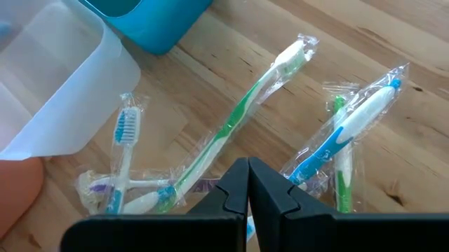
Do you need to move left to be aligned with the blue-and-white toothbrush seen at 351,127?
no
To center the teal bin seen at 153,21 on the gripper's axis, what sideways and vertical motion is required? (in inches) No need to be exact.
left by 3 and up by 3
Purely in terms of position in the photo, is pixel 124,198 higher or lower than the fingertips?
lower
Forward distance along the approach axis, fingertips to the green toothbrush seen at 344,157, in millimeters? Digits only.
59
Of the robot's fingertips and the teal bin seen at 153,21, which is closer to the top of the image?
the teal bin seen at 153,21
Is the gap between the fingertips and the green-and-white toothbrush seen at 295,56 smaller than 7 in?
yes
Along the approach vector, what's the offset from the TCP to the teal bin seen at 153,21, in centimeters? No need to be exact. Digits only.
10
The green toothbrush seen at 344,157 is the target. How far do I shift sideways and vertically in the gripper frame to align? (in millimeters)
right by 78 and down by 28
